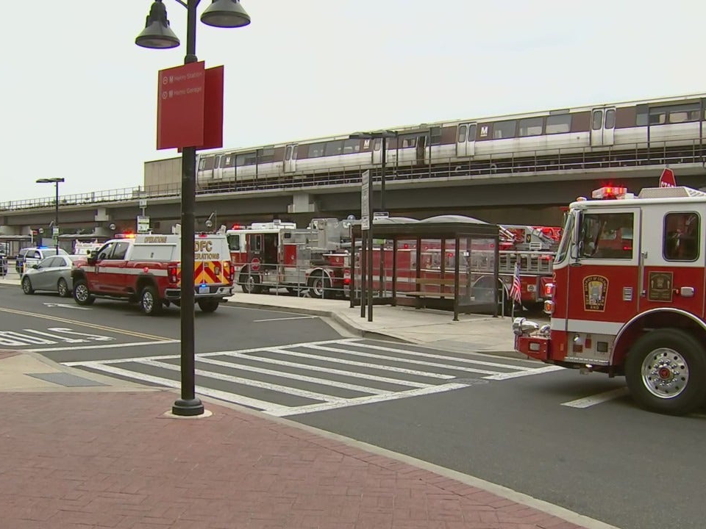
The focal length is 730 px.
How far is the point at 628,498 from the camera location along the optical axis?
550 centimetres

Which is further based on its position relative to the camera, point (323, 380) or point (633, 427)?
point (323, 380)

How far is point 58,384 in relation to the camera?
9.10 m

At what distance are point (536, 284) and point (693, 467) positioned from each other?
537 inches

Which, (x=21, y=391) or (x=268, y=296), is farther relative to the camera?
(x=268, y=296)

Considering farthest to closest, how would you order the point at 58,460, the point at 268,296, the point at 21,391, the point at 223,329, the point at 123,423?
1. the point at 268,296
2. the point at 223,329
3. the point at 21,391
4. the point at 123,423
5. the point at 58,460

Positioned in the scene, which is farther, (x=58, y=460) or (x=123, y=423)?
(x=123, y=423)

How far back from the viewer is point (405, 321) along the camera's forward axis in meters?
18.4

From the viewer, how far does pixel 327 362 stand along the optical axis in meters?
12.3

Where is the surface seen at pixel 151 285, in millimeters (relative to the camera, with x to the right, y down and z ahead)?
(-5471, 569, 19627)

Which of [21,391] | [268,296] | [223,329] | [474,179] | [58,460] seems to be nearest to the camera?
[58,460]

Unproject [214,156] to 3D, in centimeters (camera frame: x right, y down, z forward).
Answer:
(-1030, -800, 5371)

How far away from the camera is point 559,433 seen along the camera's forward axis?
7.53m

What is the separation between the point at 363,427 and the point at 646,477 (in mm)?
2742

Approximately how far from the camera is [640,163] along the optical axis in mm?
32789

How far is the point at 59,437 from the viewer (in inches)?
246

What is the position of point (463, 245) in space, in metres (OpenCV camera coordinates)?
(3.18, -0.56, 21.01)

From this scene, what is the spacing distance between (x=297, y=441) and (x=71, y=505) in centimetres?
219

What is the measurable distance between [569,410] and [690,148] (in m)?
26.5

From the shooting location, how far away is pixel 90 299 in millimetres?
22602

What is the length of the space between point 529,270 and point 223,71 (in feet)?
48.0

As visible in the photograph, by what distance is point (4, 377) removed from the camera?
9545 mm

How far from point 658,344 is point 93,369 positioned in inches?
320
